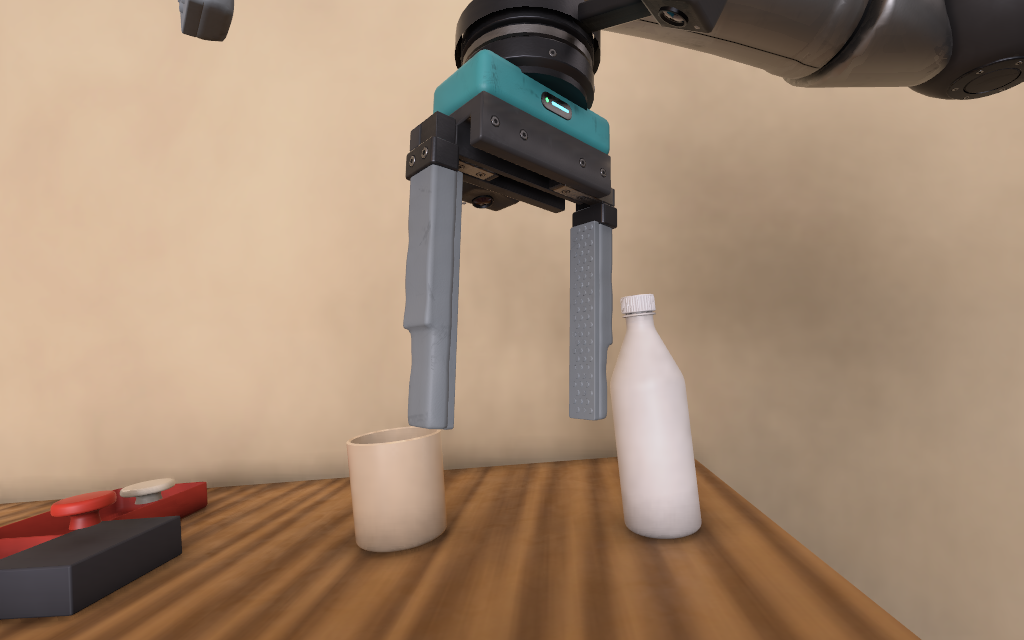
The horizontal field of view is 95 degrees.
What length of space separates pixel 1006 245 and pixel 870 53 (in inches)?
26.93

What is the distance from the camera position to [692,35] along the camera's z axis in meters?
0.258

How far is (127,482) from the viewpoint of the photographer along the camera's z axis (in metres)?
0.792

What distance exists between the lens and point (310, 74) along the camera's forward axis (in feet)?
2.635

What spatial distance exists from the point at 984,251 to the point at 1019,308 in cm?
9.5

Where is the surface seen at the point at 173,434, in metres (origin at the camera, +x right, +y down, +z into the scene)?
(-0.568, 0.192, 0.790)

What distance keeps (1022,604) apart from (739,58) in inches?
35.36

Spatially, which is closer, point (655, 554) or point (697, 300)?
point (655, 554)

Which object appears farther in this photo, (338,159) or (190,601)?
(338,159)

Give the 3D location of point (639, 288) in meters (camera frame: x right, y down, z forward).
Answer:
(0.199, -0.049, 0.736)

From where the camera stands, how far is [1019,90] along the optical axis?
2.306ft

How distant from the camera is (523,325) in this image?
2.455ft

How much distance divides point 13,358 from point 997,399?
158.4cm

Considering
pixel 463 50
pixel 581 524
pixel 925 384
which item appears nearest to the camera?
pixel 463 50

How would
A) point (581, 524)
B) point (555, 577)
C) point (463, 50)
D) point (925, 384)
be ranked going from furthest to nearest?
point (925, 384) → point (581, 524) → point (555, 577) → point (463, 50)

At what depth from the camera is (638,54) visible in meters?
0.756

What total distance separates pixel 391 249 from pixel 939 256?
0.838 meters

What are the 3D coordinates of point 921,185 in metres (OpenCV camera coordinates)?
(0.616, -0.202, 0.708)

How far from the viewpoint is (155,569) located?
0.459m

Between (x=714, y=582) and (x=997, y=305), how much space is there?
2.293 ft

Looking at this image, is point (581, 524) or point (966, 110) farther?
point (966, 110)

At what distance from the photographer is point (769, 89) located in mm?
735

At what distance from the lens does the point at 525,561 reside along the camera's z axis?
39.9cm
